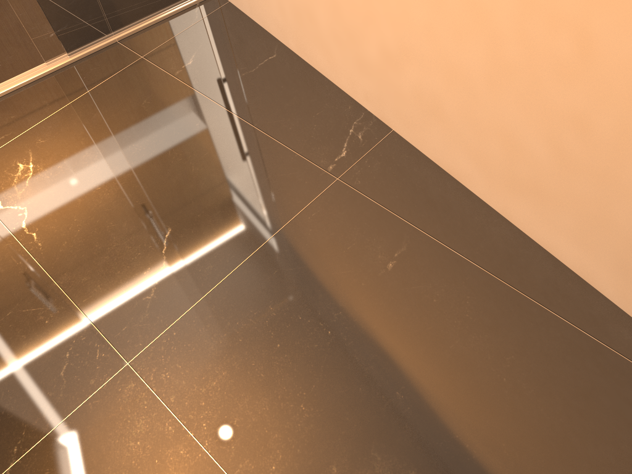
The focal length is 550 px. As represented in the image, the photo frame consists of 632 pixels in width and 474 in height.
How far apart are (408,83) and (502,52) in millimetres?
493

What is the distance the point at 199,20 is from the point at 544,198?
206 centimetres

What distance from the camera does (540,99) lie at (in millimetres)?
1482

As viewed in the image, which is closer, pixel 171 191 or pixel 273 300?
pixel 273 300

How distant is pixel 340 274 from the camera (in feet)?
6.10

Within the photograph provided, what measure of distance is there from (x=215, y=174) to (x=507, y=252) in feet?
3.78

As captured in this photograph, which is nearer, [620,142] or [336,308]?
[620,142]

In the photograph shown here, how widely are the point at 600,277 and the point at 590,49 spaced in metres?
0.72

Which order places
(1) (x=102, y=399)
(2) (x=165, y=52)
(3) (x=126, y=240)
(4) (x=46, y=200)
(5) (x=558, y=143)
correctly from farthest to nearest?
(2) (x=165, y=52)
(4) (x=46, y=200)
(3) (x=126, y=240)
(1) (x=102, y=399)
(5) (x=558, y=143)

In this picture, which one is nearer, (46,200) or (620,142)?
(620,142)

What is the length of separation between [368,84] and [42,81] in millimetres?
1668

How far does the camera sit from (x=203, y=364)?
172cm

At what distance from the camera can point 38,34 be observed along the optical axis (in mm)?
2651

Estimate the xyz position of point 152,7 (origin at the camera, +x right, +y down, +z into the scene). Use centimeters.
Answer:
(-86, -120, 287)

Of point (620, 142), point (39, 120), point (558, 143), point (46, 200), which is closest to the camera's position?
point (620, 142)

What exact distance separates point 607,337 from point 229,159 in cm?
150

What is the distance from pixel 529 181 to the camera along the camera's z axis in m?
1.71

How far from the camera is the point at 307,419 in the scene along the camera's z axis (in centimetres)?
158

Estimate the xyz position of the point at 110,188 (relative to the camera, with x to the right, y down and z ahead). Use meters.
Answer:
(-0.84, -0.20, 2.23)

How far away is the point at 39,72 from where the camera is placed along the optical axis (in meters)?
2.76

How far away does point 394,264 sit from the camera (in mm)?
1857

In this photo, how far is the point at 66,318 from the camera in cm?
188

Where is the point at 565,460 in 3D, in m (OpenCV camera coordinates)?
(0.65, 0.59, 1.44)
